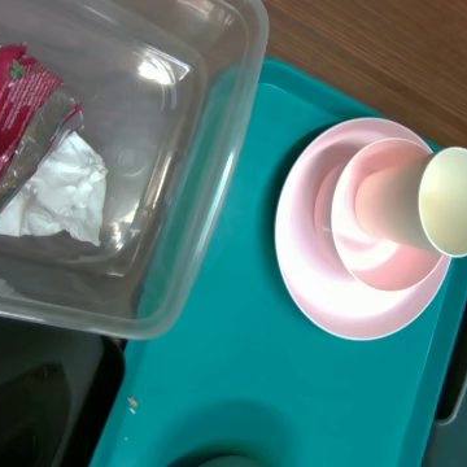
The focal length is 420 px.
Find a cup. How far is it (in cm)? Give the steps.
Location: (424, 199)
Opposite edges: (414, 245), (437, 153)
Apparent span = √((437 - 414)² + (245 - 153)²) = 95 px
True span ≈ 6.5 cm
Distance = focal length · true span / apparent span = 420 · 6.5 / 95 = 28.7 cm
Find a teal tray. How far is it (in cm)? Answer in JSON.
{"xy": [284, 395], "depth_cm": 35.6}
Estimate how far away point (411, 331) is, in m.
0.410
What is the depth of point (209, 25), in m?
0.237
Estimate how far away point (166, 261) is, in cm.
24.4
